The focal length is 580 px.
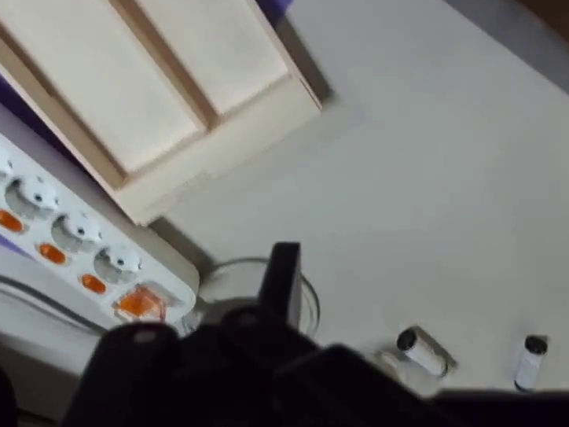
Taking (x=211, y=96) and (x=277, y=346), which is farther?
(x=211, y=96)

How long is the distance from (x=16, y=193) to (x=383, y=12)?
34.4cm

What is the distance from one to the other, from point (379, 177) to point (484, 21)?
0.165 metres

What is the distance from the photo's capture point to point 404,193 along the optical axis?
0.548 m

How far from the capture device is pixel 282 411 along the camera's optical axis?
0.323 feet

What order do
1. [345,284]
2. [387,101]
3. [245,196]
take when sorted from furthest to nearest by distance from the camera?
[345,284]
[245,196]
[387,101]

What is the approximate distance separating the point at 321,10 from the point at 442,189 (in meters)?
0.208

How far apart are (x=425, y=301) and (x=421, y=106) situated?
22.7cm

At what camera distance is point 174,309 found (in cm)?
57.8

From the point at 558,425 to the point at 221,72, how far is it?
425mm

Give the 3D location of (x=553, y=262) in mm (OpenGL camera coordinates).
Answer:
(293, -53, -600)

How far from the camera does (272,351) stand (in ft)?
0.351

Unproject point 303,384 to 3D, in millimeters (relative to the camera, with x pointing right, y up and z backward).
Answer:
(3, -27, -91)

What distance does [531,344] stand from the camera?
65.2 cm

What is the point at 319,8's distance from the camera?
0.453m

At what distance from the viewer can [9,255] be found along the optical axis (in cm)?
57.2

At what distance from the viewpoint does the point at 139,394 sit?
9.6 cm

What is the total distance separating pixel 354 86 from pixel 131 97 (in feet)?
0.599

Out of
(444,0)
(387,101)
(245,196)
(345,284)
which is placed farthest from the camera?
(345,284)

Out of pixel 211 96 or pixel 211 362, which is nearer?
pixel 211 362

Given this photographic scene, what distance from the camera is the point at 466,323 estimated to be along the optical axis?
0.638 meters

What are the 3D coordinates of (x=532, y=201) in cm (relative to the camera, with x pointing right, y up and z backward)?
(25.1, 1.2, -56.0)

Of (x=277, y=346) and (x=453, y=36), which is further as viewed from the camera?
(x=453, y=36)
